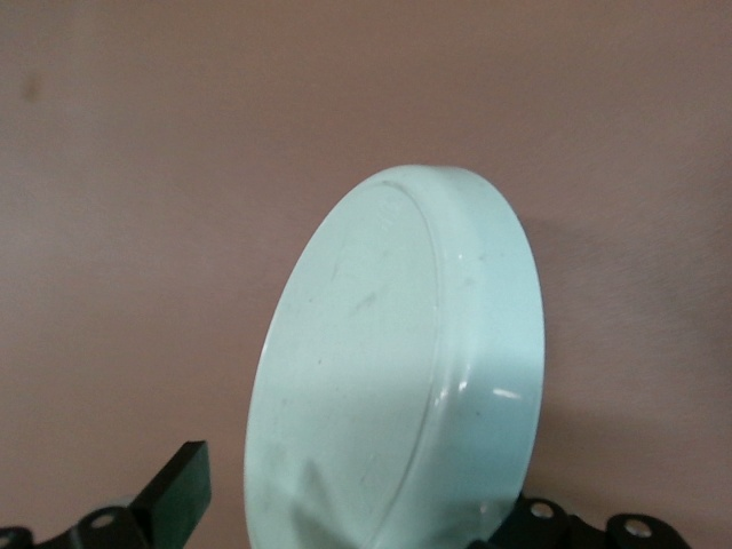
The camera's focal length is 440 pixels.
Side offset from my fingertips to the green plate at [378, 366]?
right: 13 millimetres
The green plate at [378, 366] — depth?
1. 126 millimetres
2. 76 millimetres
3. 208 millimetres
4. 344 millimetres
1
